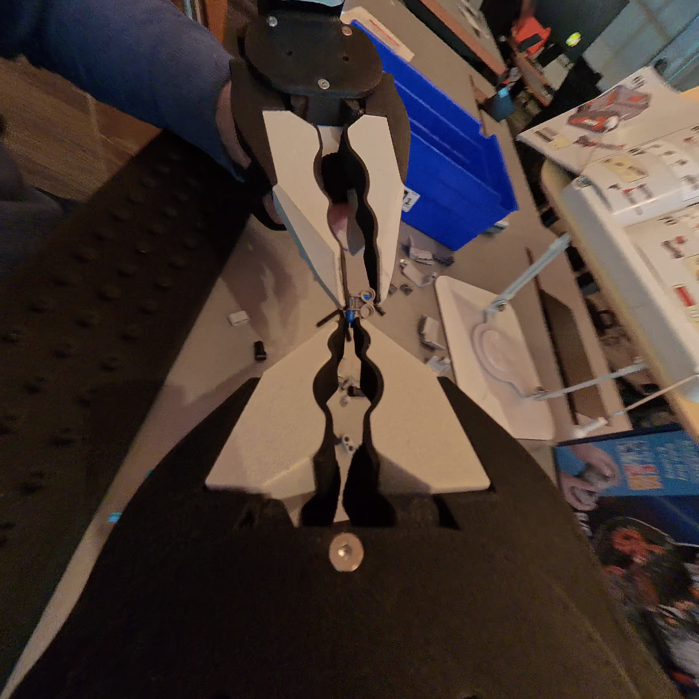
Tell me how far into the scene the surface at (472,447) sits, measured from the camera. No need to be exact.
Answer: In this image, the depth of the surface at (472,447) is roughly 7 cm.
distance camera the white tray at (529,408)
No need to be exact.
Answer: The range from the camera to the white tray at (529,408) is 38 cm.
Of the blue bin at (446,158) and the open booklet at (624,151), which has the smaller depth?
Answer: Checking the blue bin at (446,158) against the open booklet at (624,151), the one with less depth is the open booklet.
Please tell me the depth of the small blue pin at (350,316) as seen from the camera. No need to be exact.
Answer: The distance from the camera to the small blue pin at (350,316) is 14 cm.
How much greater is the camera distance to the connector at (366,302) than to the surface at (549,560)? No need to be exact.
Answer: Relative to the surface at (549,560), the connector at (366,302) is further back by 9 cm.
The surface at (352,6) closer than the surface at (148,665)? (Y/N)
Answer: N
